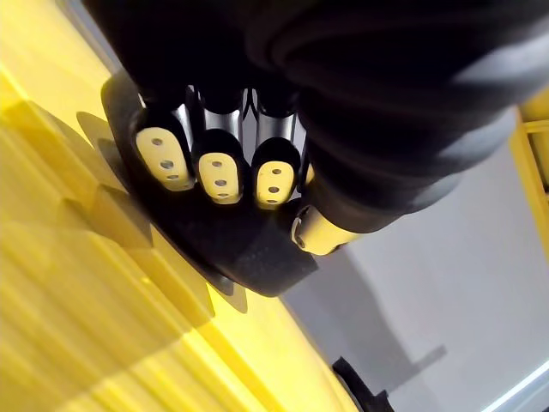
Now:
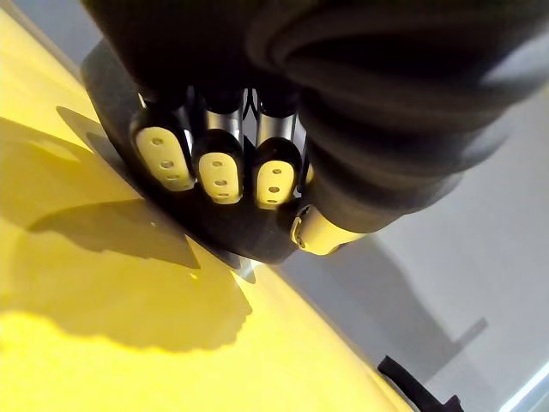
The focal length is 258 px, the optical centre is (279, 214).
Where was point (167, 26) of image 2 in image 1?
on the gripper
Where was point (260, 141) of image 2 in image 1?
on the gripper
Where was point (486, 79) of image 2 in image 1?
on the gripper
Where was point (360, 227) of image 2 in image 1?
on the gripper
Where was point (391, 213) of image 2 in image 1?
on the gripper
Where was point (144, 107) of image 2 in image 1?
on the gripper
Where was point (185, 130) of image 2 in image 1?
on the gripper
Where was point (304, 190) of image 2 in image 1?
on the gripper
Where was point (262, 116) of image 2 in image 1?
on the gripper
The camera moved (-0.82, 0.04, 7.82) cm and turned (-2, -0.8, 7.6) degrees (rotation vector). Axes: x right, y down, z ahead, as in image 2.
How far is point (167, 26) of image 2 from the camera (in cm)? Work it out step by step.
Match in image 1: it moves with the camera, so can't triangulate
Depth ~ 5.8 cm
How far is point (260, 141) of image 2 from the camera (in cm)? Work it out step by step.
Match in image 1: it moves with the camera, so can't triangulate
Depth ~ 10.8 cm
